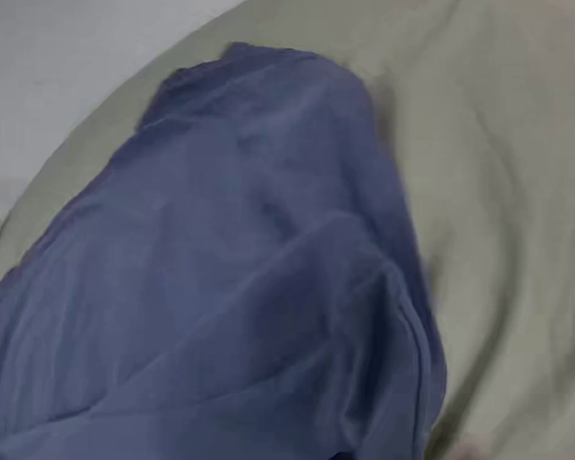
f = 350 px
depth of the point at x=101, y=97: 92.5 cm
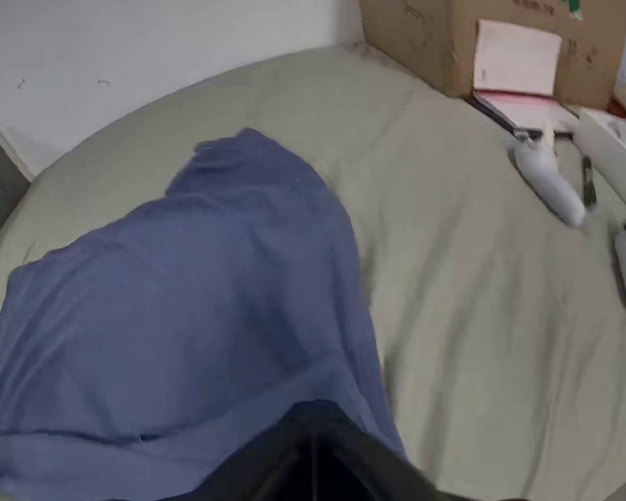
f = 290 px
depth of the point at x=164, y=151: 51.5 cm
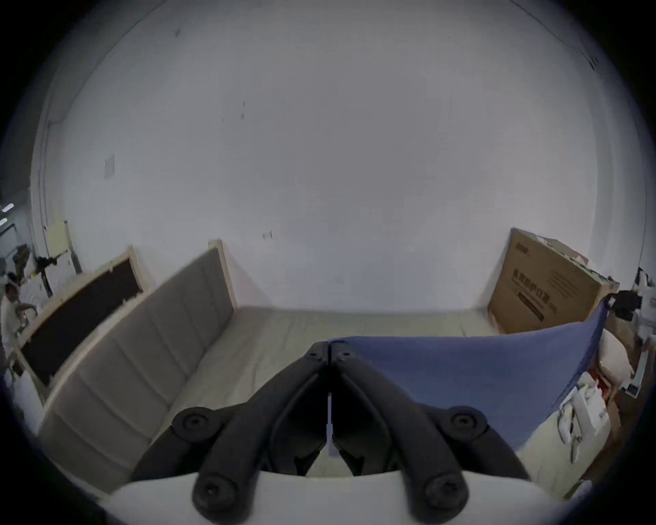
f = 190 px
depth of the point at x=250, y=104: 59.2 cm
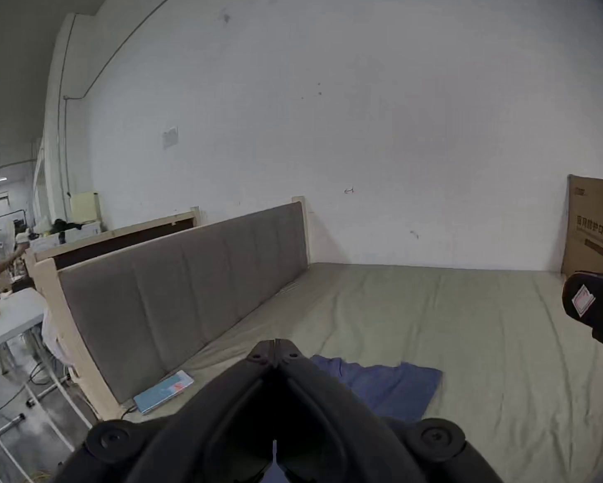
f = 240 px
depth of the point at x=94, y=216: 248.0 cm
